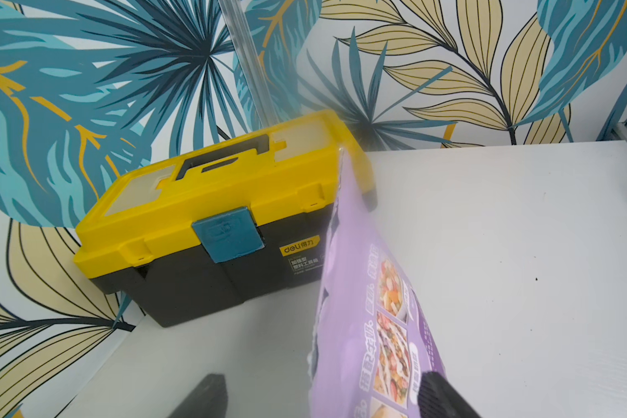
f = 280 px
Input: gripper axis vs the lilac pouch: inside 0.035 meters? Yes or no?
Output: no
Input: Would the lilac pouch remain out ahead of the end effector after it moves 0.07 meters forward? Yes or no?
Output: no
